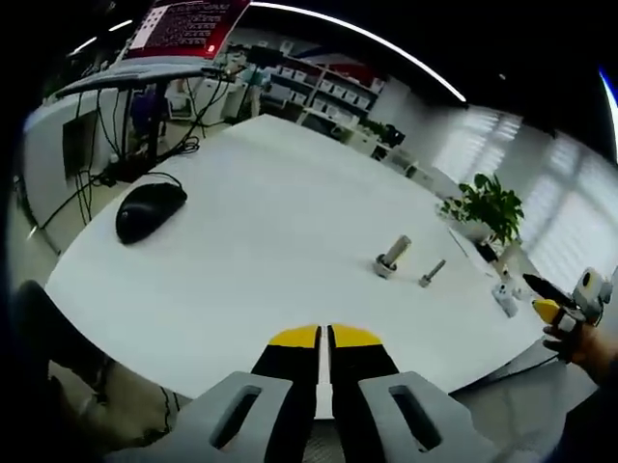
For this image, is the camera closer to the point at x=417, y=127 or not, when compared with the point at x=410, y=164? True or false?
false
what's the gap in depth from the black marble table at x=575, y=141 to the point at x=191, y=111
I can't see the black marble table here.
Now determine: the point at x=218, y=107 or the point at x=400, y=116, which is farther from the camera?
the point at x=400, y=116
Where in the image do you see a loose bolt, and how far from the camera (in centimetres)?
x=431, y=273, 33 centimetres
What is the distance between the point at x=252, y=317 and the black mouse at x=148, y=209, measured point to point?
around 17 centimetres
